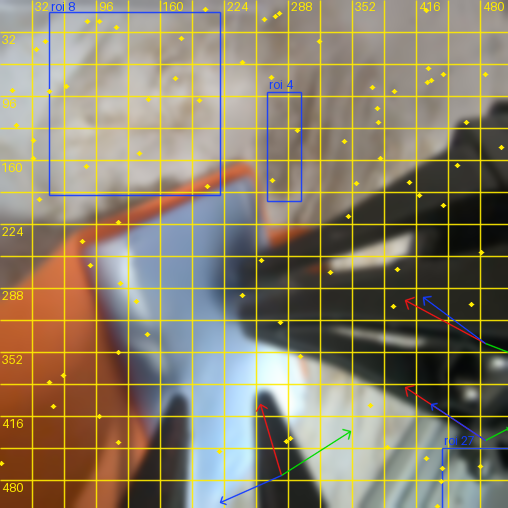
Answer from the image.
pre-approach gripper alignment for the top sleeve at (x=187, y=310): left by 1 centimeter, up by 1 centimeter
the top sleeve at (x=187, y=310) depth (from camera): 12 centimeters
